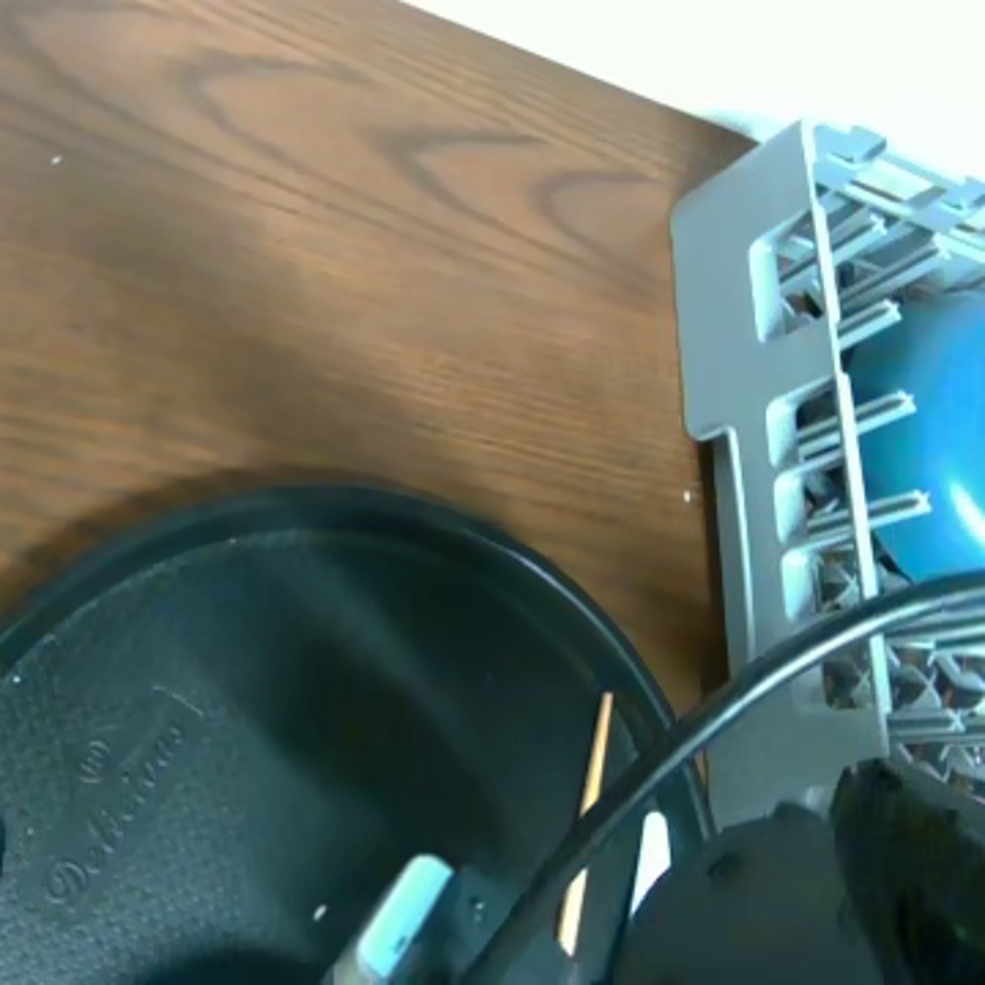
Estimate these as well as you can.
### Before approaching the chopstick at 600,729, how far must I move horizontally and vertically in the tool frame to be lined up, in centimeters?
Right 8.5 cm; down 21.4 cm

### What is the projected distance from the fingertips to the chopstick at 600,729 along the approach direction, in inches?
Approx. 10.2 in

